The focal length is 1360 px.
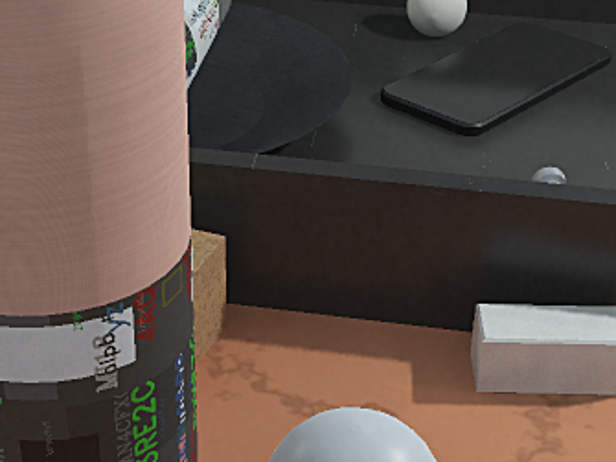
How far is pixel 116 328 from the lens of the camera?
381 mm

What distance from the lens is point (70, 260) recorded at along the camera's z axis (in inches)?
14.30

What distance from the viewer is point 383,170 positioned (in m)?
0.615

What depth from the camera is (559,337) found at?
585 mm

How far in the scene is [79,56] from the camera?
336 millimetres

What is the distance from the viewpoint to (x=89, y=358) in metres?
0.381

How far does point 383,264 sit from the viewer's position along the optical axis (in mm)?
628

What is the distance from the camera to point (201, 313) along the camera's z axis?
602mm

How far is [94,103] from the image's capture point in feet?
1.131
